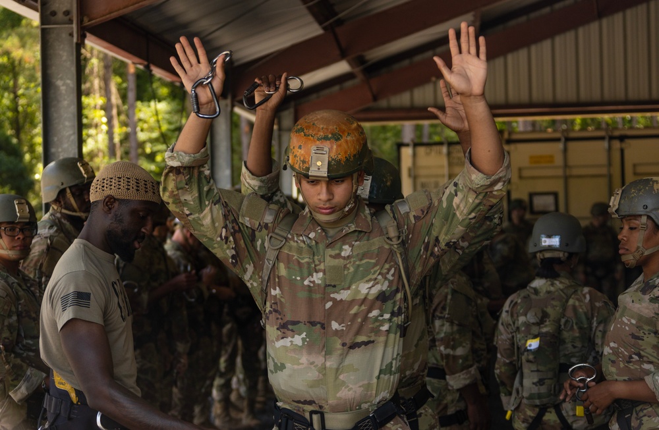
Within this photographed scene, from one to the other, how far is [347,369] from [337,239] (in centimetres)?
54

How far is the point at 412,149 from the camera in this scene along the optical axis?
12.3 meters

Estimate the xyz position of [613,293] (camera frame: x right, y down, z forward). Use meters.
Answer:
(4.57, 1.26, 12.16)

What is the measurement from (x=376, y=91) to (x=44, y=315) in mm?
10773

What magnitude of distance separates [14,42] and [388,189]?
23140 millimetres

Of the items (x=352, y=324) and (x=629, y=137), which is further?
(x=629, y=137)

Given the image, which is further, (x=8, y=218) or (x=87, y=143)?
(x=87, y=143)

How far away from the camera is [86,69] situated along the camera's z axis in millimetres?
25422

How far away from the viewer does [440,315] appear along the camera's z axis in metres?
5.67

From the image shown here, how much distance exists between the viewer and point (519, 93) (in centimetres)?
1300

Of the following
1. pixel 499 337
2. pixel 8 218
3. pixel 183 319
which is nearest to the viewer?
pixel 8 218

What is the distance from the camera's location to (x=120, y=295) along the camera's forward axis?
358 centimetres

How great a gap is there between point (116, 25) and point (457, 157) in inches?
257

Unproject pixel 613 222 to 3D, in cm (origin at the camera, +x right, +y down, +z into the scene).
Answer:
(457, 13, 1216)

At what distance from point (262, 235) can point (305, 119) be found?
1.75 feet

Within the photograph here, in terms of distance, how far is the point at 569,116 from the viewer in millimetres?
13289

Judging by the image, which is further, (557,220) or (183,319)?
(183,319)

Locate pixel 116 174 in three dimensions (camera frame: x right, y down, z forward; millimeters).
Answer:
(-1003, -193, 3564)

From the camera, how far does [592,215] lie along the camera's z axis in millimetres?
11656

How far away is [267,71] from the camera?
10531 mm

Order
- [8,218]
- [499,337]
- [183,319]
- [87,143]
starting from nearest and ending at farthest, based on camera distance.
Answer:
[8,218]
[499,337]
[183,319]
[87,143]

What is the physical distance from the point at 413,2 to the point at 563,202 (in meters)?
4.17

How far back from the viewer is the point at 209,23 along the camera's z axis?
8.10 meters
